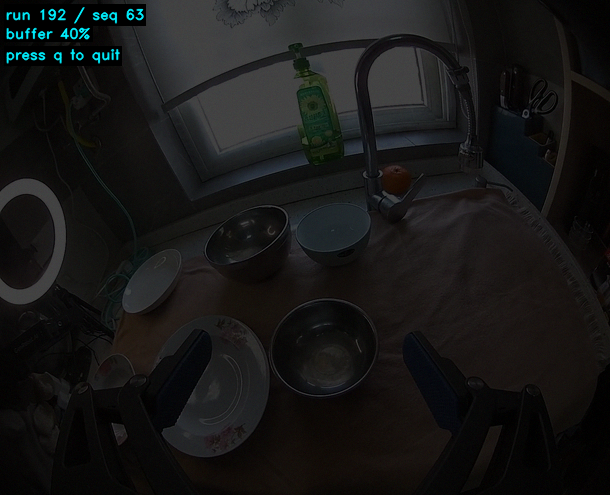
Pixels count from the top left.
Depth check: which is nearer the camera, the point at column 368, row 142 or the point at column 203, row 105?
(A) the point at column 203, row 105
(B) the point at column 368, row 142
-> B
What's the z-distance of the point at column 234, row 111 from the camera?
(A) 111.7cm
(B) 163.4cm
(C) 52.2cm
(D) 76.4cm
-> C
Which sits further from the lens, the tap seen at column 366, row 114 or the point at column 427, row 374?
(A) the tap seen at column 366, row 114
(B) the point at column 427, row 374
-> A
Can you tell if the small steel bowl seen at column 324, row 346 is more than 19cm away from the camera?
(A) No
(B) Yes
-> B
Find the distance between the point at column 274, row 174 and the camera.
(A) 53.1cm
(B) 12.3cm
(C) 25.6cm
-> A
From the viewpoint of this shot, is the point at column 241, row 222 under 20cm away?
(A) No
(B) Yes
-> A
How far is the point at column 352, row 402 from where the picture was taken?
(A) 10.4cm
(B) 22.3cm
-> B
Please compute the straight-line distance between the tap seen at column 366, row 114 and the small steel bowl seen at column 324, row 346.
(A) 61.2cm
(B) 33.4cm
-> B
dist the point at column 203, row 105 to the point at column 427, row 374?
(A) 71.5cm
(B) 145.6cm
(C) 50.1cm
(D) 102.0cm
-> A
